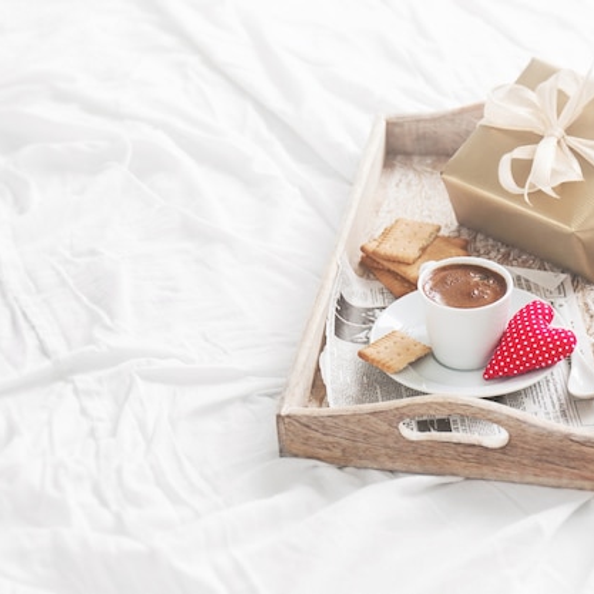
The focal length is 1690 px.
[request] How much distance separates the camera from the white ceramic cup (centimeters)?
[reply] 113
[request] What would you say the width of the white plate is (centimeters)?
[reply] 12
[request] Quick check: width of the white ceramic cup (centimeters)?
[reply] 8
[request] Let me know the depth of the newspaper page. (Unit: centimeters)
[reply] 116
[request] The wooden serving tray or the cream ribbon bow, farther from camera?
[reply] cream ribbon bow
